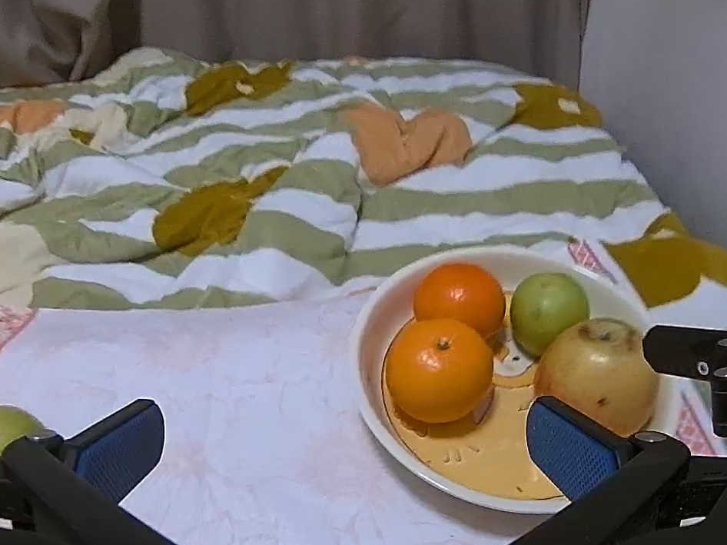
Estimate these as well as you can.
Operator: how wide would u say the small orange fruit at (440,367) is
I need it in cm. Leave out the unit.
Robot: 5.8
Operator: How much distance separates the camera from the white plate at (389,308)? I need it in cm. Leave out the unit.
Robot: 36.3
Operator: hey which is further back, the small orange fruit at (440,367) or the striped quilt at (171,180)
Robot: striped quilt
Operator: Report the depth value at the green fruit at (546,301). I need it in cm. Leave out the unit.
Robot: 33.3
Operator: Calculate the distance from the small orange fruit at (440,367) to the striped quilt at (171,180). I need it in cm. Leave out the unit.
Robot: 69.2
